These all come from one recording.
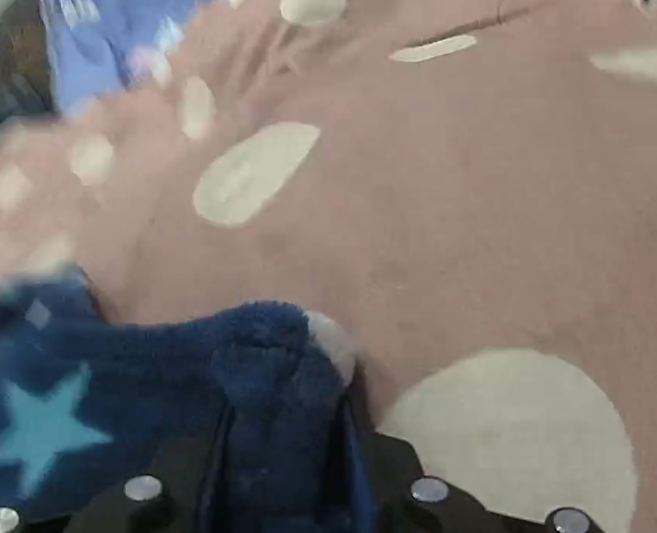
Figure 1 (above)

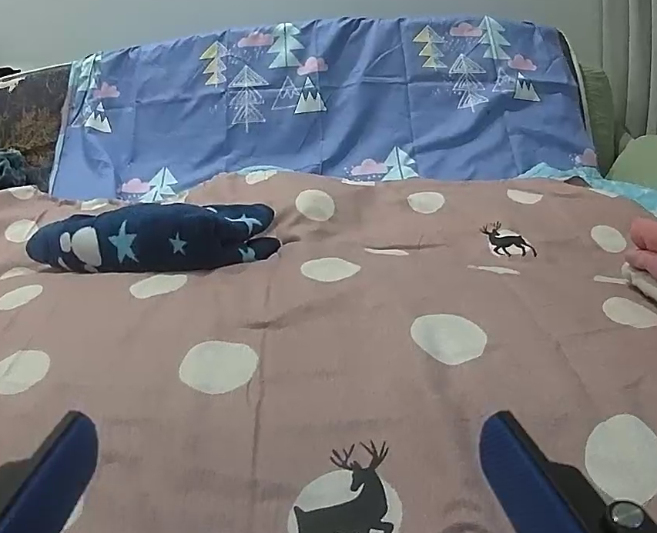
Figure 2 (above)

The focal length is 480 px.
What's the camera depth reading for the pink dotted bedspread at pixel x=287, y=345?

As far as I can tell, the pink dotted bedspread at pixel x=287, y=345 is 41.9 centimeters from the camera.

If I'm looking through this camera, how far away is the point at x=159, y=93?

Relative to the camera, the point at x=159, y=93 sits at a depth of 119.2 centimeters.

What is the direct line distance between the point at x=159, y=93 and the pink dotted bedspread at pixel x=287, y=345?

The direct distance between the point at x=159, y=93 and the pink dotted bedspread at pixel x=287, y=345 works out to 104.1 centimeters.

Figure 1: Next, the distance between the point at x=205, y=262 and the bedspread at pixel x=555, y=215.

distance from the point at x=205, y=262 to the bedspread at pixel x=555, y=215 is roughly 13.4 centimeters

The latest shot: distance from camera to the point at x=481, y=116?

The image puts the point at x=481, y=116 at a depth of 117.0 centimeters.

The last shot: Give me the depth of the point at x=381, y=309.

Measured from the camera, the point at x=381, y=309 is 45.4 centimeters away.

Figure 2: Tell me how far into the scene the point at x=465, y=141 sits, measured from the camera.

From the lens, the point at x=465, y=141 is about 116.8 centimeters away.

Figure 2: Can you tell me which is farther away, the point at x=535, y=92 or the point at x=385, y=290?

Ranking the point at x=535, y=92 and the point at x=385, y=290 by depth, the farther comes out as the point at x=535, y=92.

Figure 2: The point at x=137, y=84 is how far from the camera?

The camera is separated from the point at x=137, y=84 by 119.4 centimeters.

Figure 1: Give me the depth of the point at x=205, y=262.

The z-distance from the camera to the point at x=205, y=262 is 19.1 centimeters.

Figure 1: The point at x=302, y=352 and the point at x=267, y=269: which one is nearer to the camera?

Looking at the point at x=302, y=352 and the point at x=267, y=269, the camera sits closer to the point at x=302, y=352.

